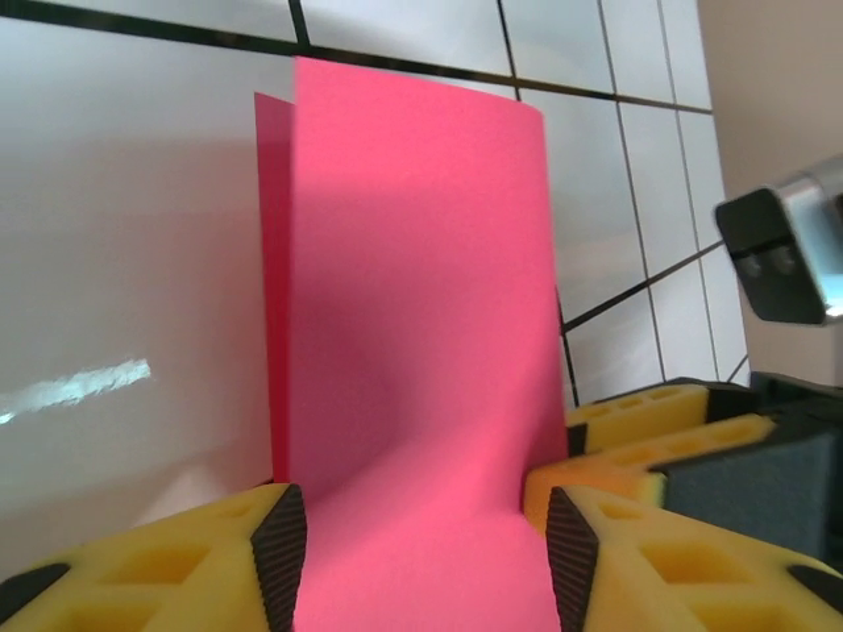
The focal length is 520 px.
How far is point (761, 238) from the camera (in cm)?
15.1
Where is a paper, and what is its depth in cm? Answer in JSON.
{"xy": [408, 263], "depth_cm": 11.8}
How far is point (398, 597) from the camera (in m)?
0.12
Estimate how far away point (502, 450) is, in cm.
13.6
